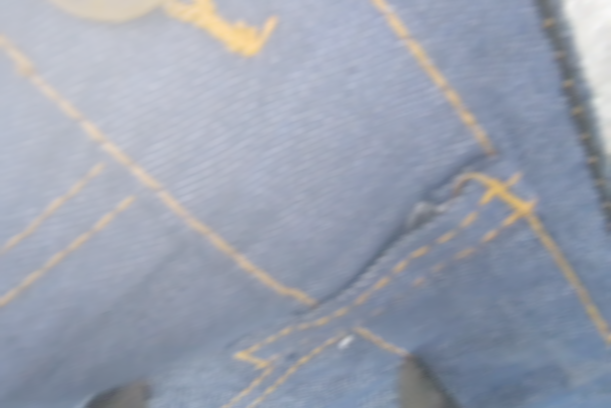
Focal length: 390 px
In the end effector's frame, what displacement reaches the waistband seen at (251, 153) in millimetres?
left: 2 millimeters / up: 58 millimeters / back: 2 millimeters

